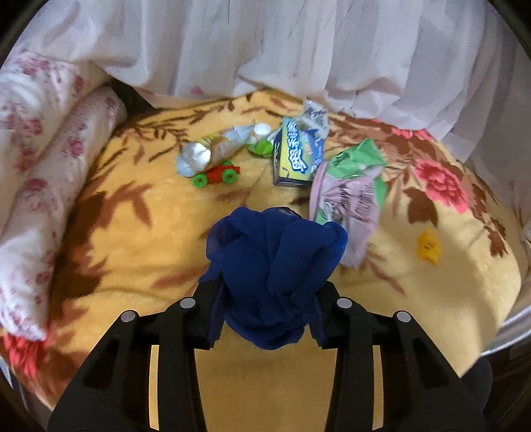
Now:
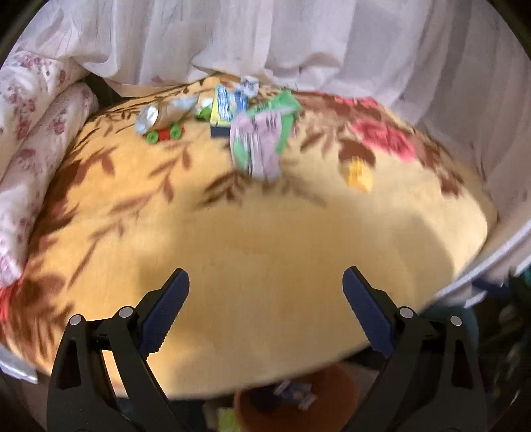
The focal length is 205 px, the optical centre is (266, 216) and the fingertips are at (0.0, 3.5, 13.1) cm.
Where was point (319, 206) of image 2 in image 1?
[398, 292]
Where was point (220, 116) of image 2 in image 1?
[291, 165]
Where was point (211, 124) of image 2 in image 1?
[279, 171]
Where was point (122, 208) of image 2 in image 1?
[169, 283]
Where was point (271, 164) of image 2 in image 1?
[360, 251]
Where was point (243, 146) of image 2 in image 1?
[327, 217]
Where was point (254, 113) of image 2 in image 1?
[340, 173]
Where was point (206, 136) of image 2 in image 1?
[267, 181]
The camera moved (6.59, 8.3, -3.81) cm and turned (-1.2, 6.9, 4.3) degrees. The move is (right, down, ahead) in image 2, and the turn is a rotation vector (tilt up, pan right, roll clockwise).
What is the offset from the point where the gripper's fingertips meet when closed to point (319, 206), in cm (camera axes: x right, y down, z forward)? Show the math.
Same point in image 1: (398, 292)
Lens distortion: too large to triangulate
Estimated depth ≈ 23.4 cm
Right of the camera = (x − centre x) × depth ÷ focal length = (319 − 266) × 23.4 ÷ 205 = 6.0 cm
Down from the camera = (y − centre y) × depth ÷ focal length = (206 − 216) × 23.4 ÷ 205 = -1.1 cm
Offset = (right, down, depth) − fingertips = (6.0, -1.1, 23.4) − (0.0, 3.5, 13.1) = (6.0, -4.6, 10.3) cm
Between the fingers? no
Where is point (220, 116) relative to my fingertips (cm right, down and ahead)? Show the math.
Same point in image 1: (291, 165)
Lens distortion: too large to triangulate
Estimated depth ≈ 27.3 cm
Right of the camera ≈ -6.9 cm
Down from the camera ≈ -14.7 cm
Offset = (right, down, depth) − fingertips = (-6.9, -14.7, 27.3) − (0.0, 3.5, 13.1) = (-6.9, -18.2, 14.2) cm
Between the fingers? no
